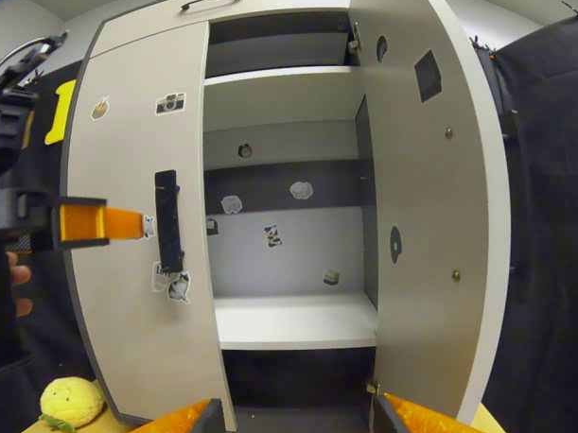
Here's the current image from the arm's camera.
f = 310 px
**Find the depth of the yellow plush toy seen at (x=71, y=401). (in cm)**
Maybe 43.3 cm.

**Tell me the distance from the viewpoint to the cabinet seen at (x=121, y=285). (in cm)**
Maybe 35.1 cm.

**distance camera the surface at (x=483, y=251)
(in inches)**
The camera is 5.2 in from the surface at (x=483, y=251).

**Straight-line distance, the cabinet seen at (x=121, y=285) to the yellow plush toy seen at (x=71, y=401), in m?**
They're about 0.461 m apart.

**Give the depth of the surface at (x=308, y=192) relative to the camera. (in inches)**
24.8 in from the camera.

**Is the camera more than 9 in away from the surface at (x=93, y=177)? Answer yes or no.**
yes

